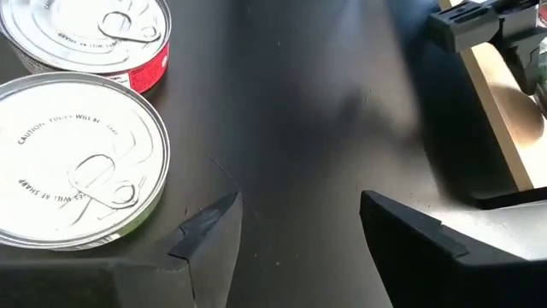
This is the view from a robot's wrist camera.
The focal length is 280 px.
1. Suppose you drive the end effector forward by 40 mm. Would you still come up short of the silver lid at <84, 141>?
no
2. In the wrist cam, what up/down offset separates the end effector's pointing axis from the silver lid at <84, 141>?
You need 16 mm up.
3. I need to line up with the silver lid at <84, 141>. How far sideways?
Best guess: 103 mm to the left.
